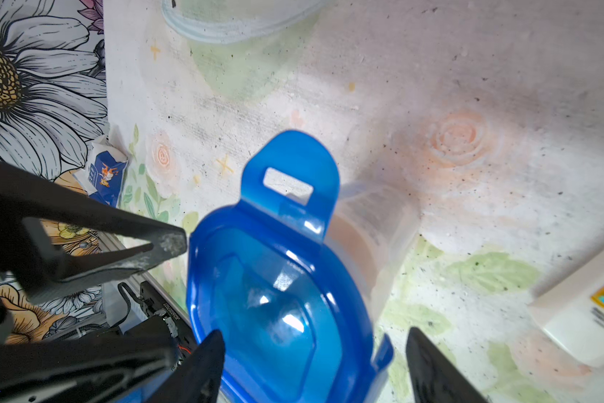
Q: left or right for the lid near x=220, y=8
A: left
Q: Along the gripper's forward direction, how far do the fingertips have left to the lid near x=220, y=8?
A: about 25.2 cm
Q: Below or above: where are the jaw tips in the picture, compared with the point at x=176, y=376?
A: above
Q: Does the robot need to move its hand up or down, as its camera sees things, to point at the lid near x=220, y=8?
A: up
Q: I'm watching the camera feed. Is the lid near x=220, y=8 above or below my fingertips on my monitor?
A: above
